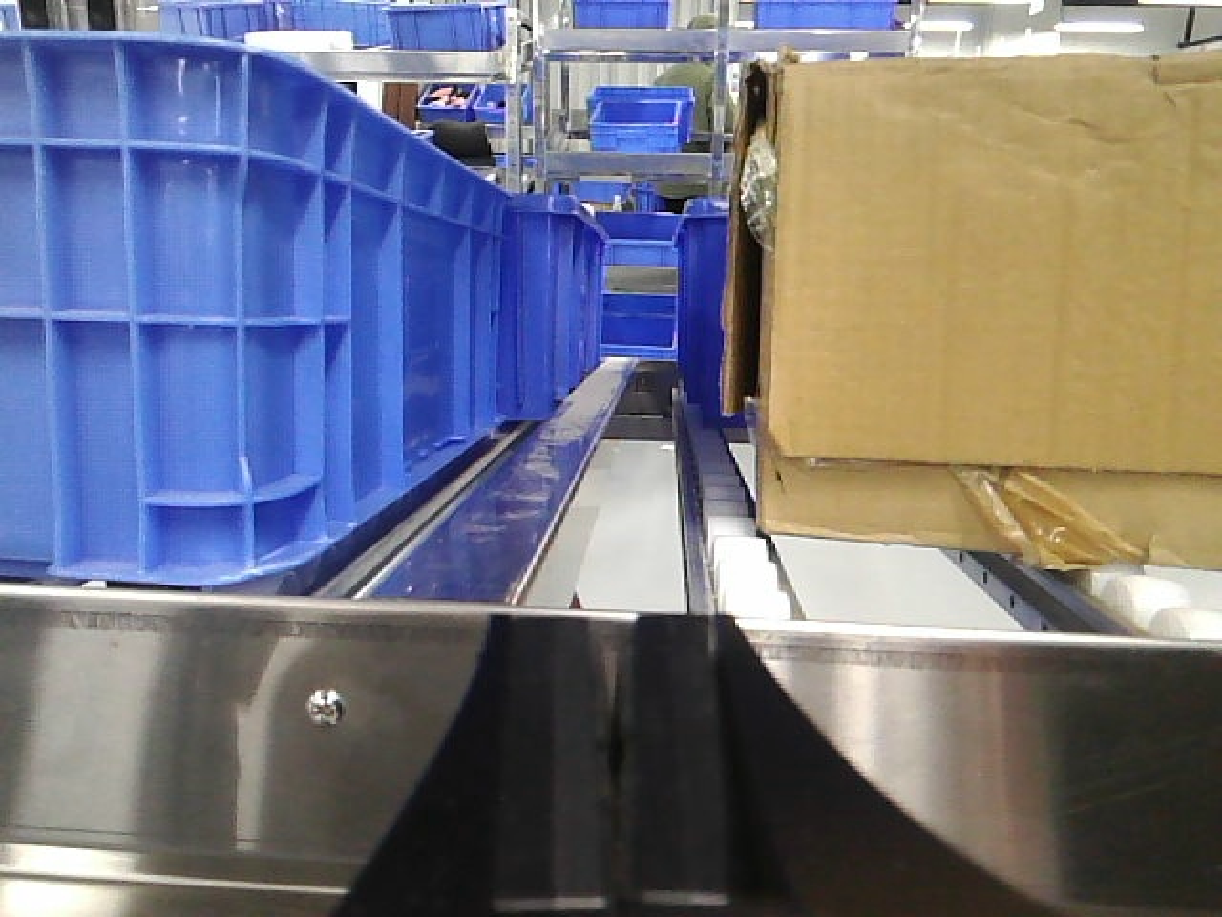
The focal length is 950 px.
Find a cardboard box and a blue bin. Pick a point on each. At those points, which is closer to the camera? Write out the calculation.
Cardboard box: at (974, 333), depth ≈ 36.8 cm
Blue bin: at (222, 396), depth ≈ 29.0 cm
Comparison: 29.0 < 36.8
Closer to the camera: blue bin
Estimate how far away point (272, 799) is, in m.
0.237
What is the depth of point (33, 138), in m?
0.269
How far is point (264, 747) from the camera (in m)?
0.239
